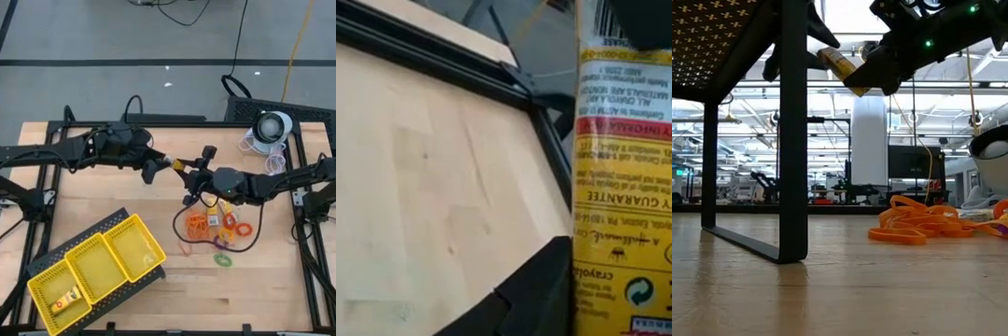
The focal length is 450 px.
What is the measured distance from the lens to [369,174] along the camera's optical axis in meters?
0.391

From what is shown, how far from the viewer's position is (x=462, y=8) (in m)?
3.084

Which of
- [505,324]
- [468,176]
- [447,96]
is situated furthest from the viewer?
[447,96]

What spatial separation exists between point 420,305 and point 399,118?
209 mm

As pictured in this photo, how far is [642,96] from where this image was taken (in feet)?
0.272

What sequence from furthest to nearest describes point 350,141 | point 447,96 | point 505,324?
1. point 447,96
2. point 350,141
3. point 505,324

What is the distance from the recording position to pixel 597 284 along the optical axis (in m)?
0.086

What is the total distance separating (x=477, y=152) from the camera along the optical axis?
0.498m

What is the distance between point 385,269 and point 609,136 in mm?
280

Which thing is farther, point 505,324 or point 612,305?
point 612,305

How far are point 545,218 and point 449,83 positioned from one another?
0.712 feet

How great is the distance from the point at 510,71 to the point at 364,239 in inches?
14.71

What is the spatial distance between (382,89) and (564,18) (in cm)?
414.5

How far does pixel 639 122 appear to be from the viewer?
83 mm

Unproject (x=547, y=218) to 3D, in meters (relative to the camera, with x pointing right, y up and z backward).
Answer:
(0.049, -0.055, -0.479)

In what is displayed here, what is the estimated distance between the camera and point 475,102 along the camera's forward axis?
57.6cm

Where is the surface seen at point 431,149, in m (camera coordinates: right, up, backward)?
(-0.070, 0.018, -0.459)

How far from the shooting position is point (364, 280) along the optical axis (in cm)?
31.7

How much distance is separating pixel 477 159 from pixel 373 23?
0.673 ft

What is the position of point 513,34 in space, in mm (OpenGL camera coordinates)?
(83, 979, -3292)

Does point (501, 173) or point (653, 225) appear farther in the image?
point (501, 173)

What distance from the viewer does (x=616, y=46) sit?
8.4 centimetres

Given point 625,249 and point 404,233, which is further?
point 404,233
